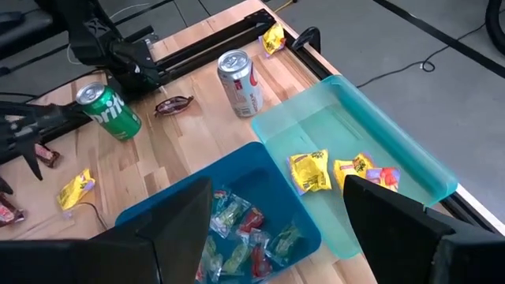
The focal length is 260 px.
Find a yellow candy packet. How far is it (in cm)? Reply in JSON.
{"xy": [308, 165], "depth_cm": 42.5}
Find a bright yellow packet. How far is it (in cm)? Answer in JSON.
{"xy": [272, 39], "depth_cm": 60.1}
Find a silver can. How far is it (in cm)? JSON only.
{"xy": [235, 69], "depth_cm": 42.6}
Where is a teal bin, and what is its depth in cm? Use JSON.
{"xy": [328, 118], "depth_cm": 48.5}
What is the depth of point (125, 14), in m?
2.572
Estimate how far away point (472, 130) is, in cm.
131.3
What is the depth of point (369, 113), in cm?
43.2
